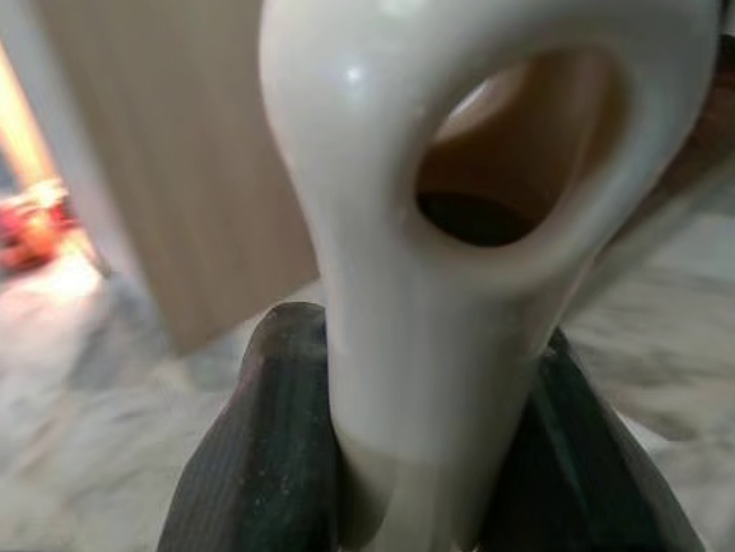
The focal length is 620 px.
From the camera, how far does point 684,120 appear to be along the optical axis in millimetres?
64

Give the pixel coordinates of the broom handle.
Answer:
(473, 190)

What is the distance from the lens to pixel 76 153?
1002 millimetres

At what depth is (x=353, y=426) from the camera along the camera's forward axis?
63 mm

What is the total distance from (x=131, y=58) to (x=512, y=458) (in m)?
0.95

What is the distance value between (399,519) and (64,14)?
0.94 metres

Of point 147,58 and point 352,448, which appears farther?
point 147,58

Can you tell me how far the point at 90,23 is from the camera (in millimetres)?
844

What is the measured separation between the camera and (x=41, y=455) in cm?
102.0

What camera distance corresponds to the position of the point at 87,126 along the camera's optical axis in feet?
2.92

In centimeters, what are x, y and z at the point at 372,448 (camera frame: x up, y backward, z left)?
(-1.8, -6.3, 0.0)

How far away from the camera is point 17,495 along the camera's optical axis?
3.136 ft

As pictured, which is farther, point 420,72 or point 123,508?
point 123,508

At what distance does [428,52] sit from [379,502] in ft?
0.15

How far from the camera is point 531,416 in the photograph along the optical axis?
71 millimetres

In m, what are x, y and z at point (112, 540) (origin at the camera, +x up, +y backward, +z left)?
(-0.382, -0.874, 0.368)

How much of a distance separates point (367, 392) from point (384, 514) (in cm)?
1.9
